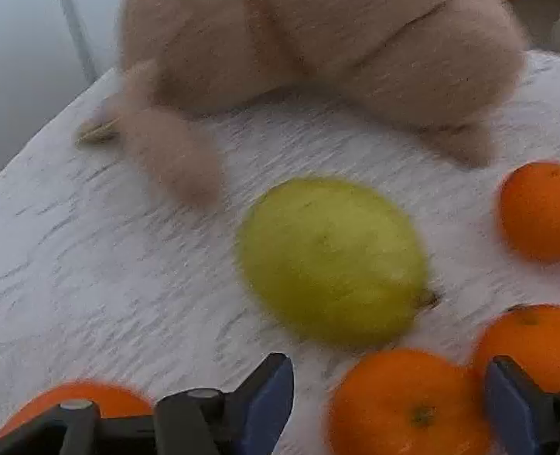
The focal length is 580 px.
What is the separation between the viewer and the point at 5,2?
0.493m

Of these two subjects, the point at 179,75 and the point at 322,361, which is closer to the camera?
the point at 322,361

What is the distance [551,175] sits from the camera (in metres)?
0.202

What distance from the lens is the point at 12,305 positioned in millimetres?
246

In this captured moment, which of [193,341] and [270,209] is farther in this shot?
[193,341]

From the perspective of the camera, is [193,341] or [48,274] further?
[48,274]

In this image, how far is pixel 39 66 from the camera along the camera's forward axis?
560mm

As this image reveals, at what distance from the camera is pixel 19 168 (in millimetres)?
320

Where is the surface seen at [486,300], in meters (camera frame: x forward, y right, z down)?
(0.208, 0.078, 0.028)

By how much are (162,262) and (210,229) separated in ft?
0.086

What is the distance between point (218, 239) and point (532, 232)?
132 mm

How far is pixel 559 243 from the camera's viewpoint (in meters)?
0.200

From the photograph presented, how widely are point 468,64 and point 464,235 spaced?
72 millimetres

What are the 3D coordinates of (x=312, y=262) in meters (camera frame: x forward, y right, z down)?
(0.179, 0.010, 0.011)

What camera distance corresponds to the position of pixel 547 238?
20.1cm

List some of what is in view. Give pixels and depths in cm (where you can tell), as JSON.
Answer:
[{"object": "large yellow-green citrus", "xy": [334, 261], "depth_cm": 17.7}, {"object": "orange", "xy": [409, 424], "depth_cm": 14.7}, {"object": "white lace bedspread", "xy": [15, 267]}]

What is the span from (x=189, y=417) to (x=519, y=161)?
0.220 meters

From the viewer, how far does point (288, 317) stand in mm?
193
